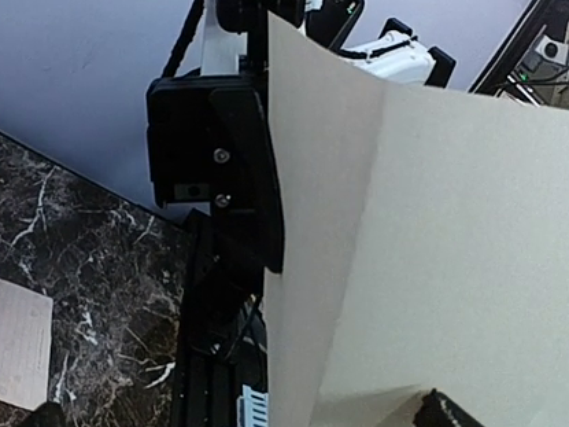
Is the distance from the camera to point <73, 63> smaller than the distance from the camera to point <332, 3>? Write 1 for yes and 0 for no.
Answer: 0
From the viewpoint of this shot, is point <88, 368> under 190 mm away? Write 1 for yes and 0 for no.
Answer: 0
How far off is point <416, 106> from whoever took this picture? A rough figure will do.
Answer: 69 mm
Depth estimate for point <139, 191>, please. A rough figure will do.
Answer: 757 mm
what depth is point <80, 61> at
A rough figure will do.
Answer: 636 mm
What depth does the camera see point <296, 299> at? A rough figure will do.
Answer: 122 mm
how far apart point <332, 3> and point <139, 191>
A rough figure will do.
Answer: 574 mm
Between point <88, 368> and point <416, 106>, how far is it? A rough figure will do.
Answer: 448 mm
